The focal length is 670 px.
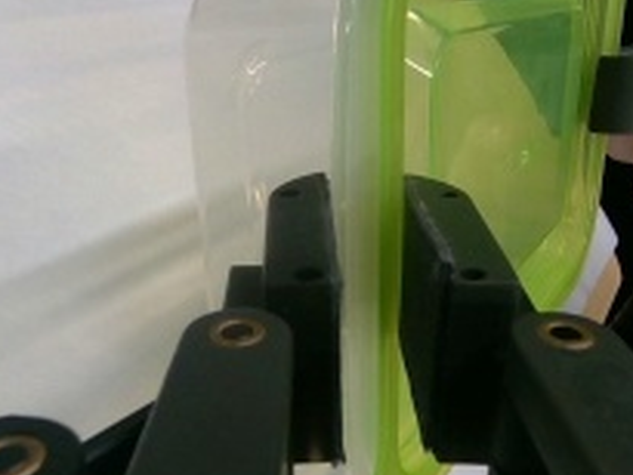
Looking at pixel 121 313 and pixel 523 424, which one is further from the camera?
pixel 121 313

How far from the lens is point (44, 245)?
167 mm

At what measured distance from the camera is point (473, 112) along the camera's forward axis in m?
0.19

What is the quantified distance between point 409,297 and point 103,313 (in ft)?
0.32

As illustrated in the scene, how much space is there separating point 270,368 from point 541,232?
0.17m

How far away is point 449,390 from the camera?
0.285ft

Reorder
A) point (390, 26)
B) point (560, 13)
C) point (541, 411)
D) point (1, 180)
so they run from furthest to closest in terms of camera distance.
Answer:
1. point (560, 13)
2. point (1, 180)
3. point (390, 26)
4. point (541, 411)

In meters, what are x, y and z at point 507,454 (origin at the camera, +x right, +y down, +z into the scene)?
(0.023, 0.026, 0.079)

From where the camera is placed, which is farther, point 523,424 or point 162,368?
point 162,368

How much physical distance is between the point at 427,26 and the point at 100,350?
11.6 cm

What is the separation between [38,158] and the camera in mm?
176

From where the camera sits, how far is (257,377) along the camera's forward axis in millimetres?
68

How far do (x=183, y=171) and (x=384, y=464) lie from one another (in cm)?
12.0

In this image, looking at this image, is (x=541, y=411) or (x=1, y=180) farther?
(x=1, y=180)

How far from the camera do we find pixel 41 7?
20.0 cm

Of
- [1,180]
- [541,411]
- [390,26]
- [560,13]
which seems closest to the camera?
[541,411]

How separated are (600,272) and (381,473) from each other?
14.67 inches

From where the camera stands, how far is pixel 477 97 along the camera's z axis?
0.18 m

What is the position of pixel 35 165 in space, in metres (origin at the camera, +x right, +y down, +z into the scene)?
(-0.073, -0.019, 0.175)

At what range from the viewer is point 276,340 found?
7.5 cm

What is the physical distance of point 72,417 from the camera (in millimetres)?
152

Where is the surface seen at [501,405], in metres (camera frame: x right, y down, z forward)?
(0.022, 0.020, 0.081)
